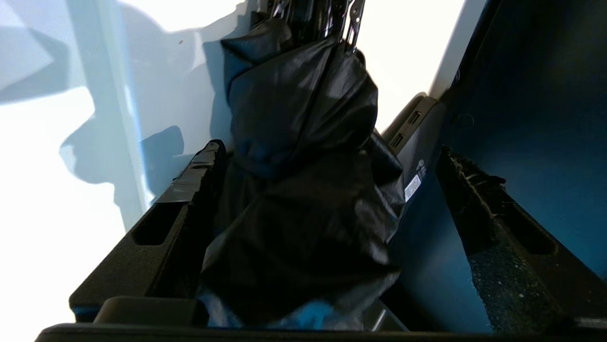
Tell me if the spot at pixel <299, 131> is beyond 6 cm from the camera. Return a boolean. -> true
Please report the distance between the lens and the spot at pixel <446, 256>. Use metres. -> It's 0.489 m away.
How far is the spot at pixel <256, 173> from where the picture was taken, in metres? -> Looks like 0.151 m.
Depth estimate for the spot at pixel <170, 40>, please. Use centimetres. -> It's roughly 13.6 cm from the lens.
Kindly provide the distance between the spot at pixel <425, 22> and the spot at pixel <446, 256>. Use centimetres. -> 37.9 cm
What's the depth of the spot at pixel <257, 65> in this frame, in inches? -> It's 5.3 in away.
